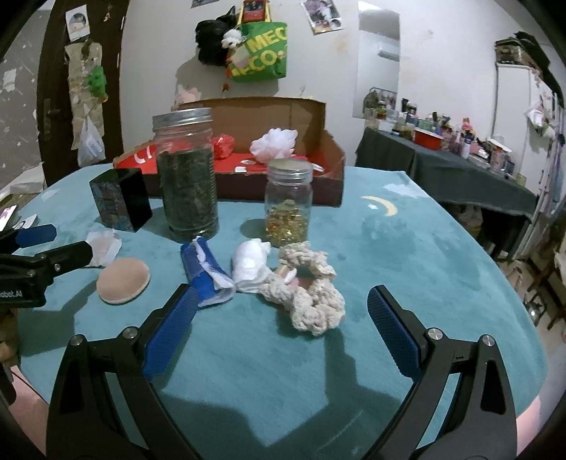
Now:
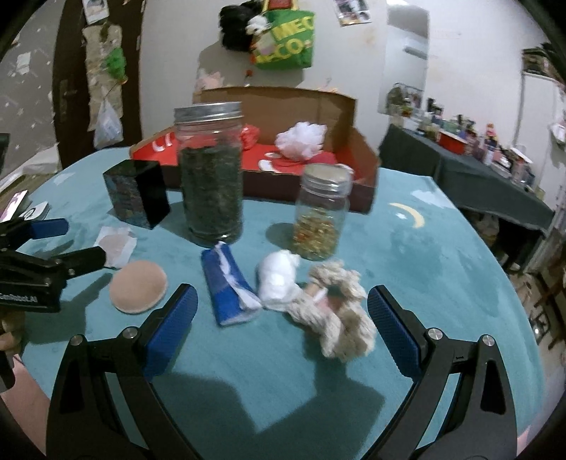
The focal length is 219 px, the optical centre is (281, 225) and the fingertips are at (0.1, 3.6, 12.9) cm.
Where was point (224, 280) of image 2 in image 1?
[200, 267]
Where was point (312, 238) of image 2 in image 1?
[281, 226]
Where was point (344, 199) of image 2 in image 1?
[307, 186]
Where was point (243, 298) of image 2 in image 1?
[217, 280]
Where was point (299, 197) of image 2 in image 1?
[267, 192]
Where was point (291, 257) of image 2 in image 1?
[262, 244]
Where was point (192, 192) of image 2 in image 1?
[170, 191]
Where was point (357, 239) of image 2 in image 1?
[328, 229]
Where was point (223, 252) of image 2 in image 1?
[200, 244]
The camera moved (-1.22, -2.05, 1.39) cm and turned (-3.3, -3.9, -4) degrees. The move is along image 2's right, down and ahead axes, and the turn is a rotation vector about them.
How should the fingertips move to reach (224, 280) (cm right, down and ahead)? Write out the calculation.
In image 1: (200, 267)
Lens distortion: small
Corrected for the turn = (200, 267) rotated by (3.3, 3.9, 4) degrees = (215, 248)
Shift in y = 248 - 280 = -32 px
Pixels from centre = 248 - 225 = 23 px
Depth = (focal length · move down - pixels from centre · move ahead) / shift = (219 · (-2.05) - 23 · 1.39) / (-32) = (-448.95 - 31.97) / (-32) = -480.92 / (-32) = 15.0 cm
Right of the camera ≈ -4.1 cm
Down from the camera ≈ 3.9 cm
From the fingertips = (right, down, depth) - fingertips = (-4.1, 3.9, 15.0) - (0.1, 3.6, 12.9) = (-4.2, 0.3, 2.1) cm
Would the fingertips close on that exact spot? no
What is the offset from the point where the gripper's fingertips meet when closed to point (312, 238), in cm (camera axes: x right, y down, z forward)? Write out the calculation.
In image 1: (281, 226)
Lens distortion: small
Corrected for the turn = (281, 226) rotated by (3.3, 3.9, 4) degrees = (296, 214)
Shift in y = 214 - 238 = -24 px
Pixels from centre = 214 - 225 = -11 px
Depth = (focal length · move down - pixels from centre · move ahead) / shift = (219 · (-2.05) - (-11) · 1.39) / (-24) = (-448.95 - (-15.29)) / (-24) = -433.66 / (-24) = 18.1 cm
Right of the camera = (x - centre x) · depth / focal length = (312 - 281) · 18.1 / 219 = 2.6 cm
Down from the camera = (y - centre y) · depth / focal length = (238 - 225) · 18.1 / 219 = 1.1 cm
From the fingertips = (right, down, depth) - fingertips = (2.6, 1.1, 18.1) - (0.1, 3.6, 12.9) = (2.5, -2.5, 5.2) cm
Would the fingertips close on that exact spot? no
